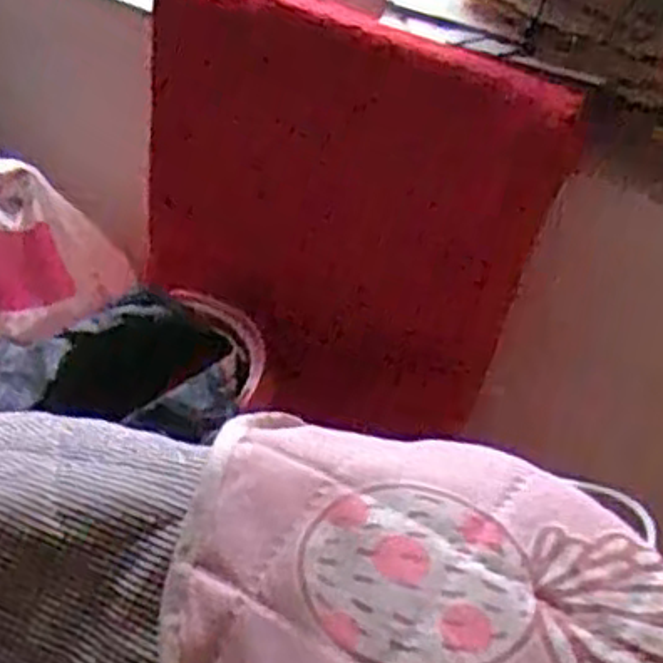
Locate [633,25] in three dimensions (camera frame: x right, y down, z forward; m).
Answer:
(0.247, -0.252, 0.889)

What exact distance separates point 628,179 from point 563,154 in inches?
2.66

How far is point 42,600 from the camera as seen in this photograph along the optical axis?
366 mm

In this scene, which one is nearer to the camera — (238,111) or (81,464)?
(81,464)

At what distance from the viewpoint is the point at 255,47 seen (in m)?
1.05

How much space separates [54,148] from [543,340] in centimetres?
67.5

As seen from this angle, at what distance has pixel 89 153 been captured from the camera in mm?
1307

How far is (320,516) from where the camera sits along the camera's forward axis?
0.34m

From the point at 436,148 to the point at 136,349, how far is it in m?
0.36

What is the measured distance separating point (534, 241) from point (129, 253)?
0.52 meters

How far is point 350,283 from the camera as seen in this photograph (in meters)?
1.24

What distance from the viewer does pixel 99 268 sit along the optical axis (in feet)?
4.19

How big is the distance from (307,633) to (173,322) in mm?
759

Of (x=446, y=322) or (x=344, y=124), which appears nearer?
(x=344, y=124)

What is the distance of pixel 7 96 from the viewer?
4.368 ft

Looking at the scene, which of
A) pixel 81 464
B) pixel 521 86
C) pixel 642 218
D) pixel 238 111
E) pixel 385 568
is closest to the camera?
pixel 385 568

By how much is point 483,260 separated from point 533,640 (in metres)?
0.83

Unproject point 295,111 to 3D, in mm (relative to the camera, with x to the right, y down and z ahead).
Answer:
(-39, -230, 1082)

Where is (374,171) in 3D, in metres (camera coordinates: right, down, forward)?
(0.043, -0.167, 1.089)

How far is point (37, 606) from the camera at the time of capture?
0.37 meters

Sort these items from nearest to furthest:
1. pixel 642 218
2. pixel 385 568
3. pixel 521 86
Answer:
pixel 385 568
pixel 521 86
pixel 642 218

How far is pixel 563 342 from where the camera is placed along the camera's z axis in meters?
1.17
